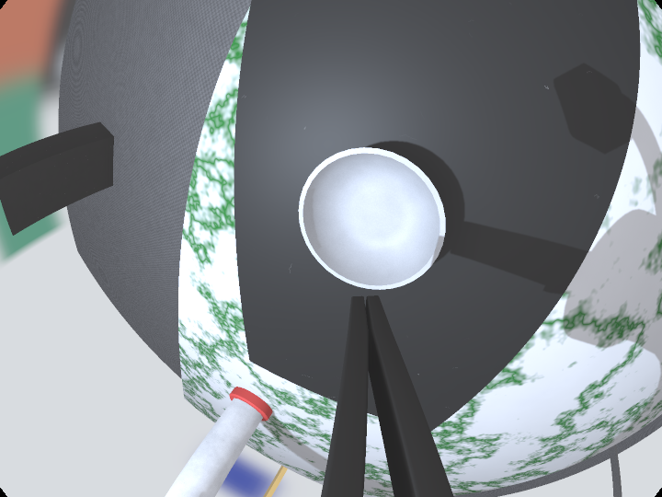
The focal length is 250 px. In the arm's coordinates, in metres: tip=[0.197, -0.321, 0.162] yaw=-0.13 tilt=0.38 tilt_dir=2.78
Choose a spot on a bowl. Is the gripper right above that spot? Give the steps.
Bowl: at (371, 218)
Going straight down, the gripper lands at: (396, 231)
Offset right in the picture ~ -0.016 m
Offset up in the picture ~ 0.007 m
Picture right, in the arm's axes = (cos(yaw), sin(yaw)) = (cos(-0.13), sin(-0.13)) = (0.992, -0.130)
Picture up, in the arm's axes = (-sin(yaw), cos(yaw)) = (0.130, 0.992)
Move = offset right * picture right + offset up * picture up = -0.016 * (0.992, -0.130) + 0.007 * (0.130, 0.992) = (-0.015, 0.009) m
Goal = tip + move = (0.197, -0.321) + (-0.015, 0.009) = (0.182, -0.312) m
Length of the move = sqrt((-0.015)**2 + 0.009**2) = 0.017 m
Lined up (within 0.02 m)? 0.017 < 0.02, so yes
